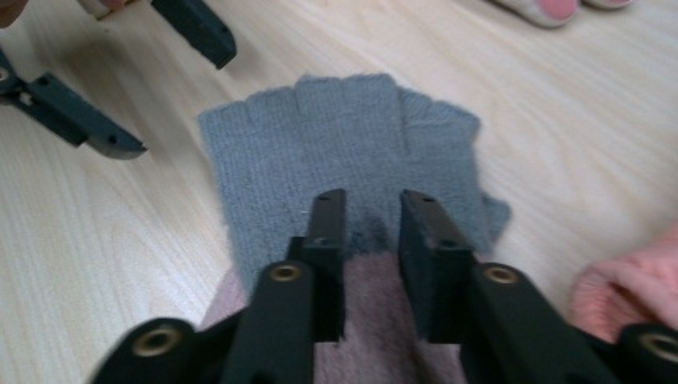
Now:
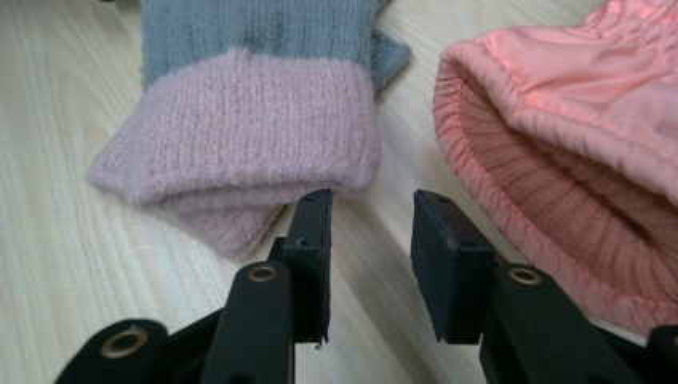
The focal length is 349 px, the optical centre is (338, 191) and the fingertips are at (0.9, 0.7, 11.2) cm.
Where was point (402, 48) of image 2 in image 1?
[502, 207]
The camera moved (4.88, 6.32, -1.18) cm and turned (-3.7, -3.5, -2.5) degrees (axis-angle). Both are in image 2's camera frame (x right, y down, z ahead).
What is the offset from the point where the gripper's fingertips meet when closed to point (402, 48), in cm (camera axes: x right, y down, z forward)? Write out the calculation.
Match in image 1: (502, 207)
Lens distortion: small
With the camera's turn undone = (502, 207) rotated by (3.7, 3.5, 2.5) degrees = (528, 192)
Shift in y = 192 - 48 = 144 px
Pixels from centre = 192 - 191 = 1 px
Depth = (focal length * move down - pixels from centre * move ahead) / shift = (349 * 6.32 - 1 * (-1.18)) / 144 = (2205.68 - (-1.18)) / 144 = 2206.86 / 144 = 15.3 cm
Right of the camera = (x - centre x) * depth / focal length = (402 - 338) * 15.3 / 349 = 2.8 cm
Down from the camera = (y - centre y) * depth / focal length = (48 - 191) * 15.3 / 349 = -6.3 cm
From the fingertips = (right, down, depth) - fingertips = (2.8, -6.3, 15.3) - (0.9, 0.7, 11.2) = (1.9, -7.0, 4.1) cm
Between the fingers? no
